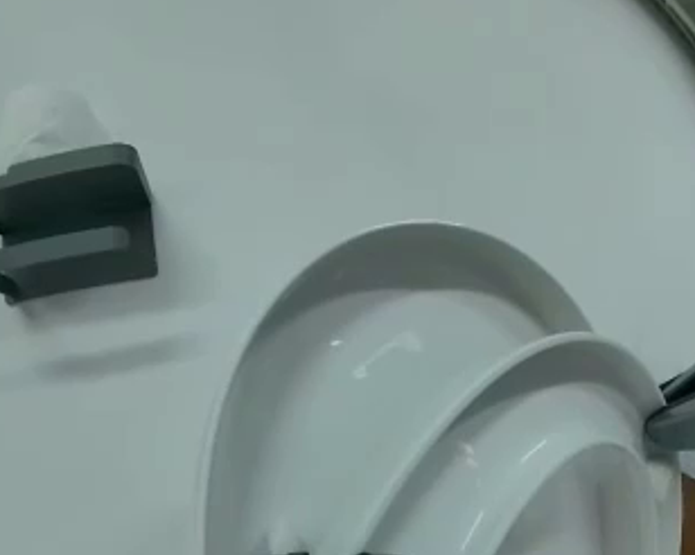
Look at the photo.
the dark bracket @ x=62, y=222 to the surface at x=599, y=319 straight line: 828 mm
spatial distance the lid @ x=332, y=348 to the surface at x=37, y=368: 317 mm
lens-to-surface at x=599, y=319 distance: 586 mm
range to the dark bracket @ x=62, y=222: 288 mm
the lid @ x=332, y=348 depth from viewpoint: 200 mm
